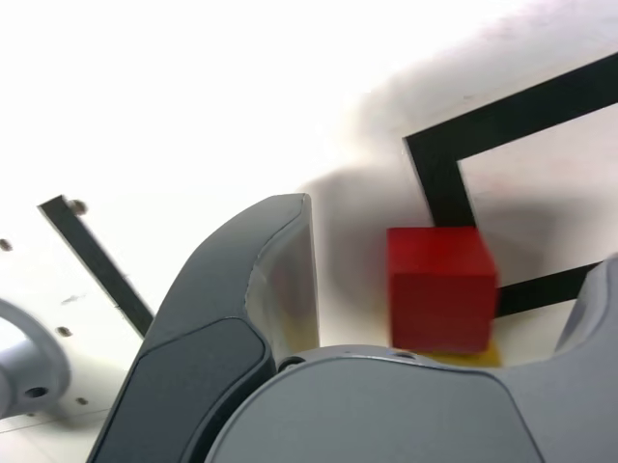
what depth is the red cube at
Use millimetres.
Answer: 140 millimeters.
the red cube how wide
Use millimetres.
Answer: 38 millimeters.
